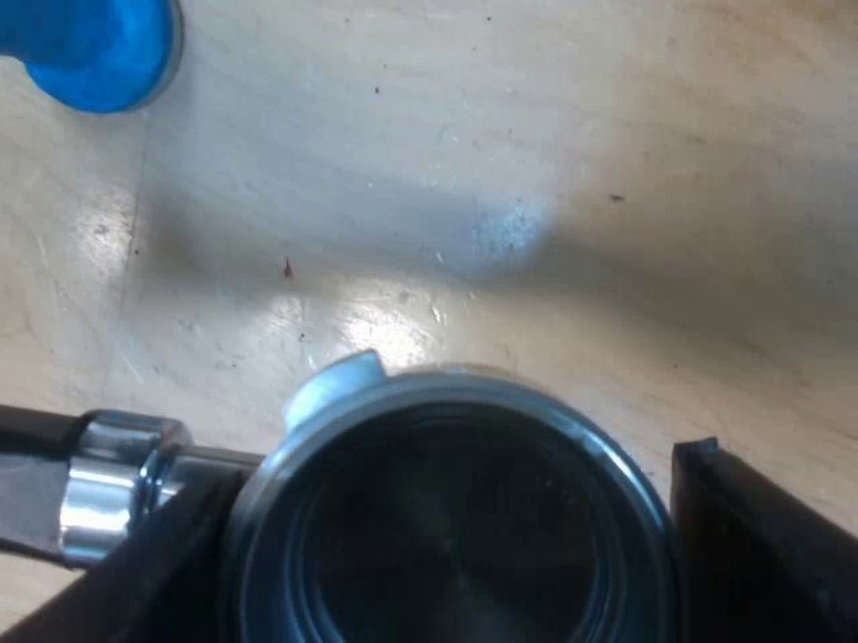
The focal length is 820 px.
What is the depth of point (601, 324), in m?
0.24
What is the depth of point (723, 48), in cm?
21.8
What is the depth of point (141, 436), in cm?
13.7
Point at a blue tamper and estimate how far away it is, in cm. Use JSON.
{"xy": [101, 47], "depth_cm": 23.1}
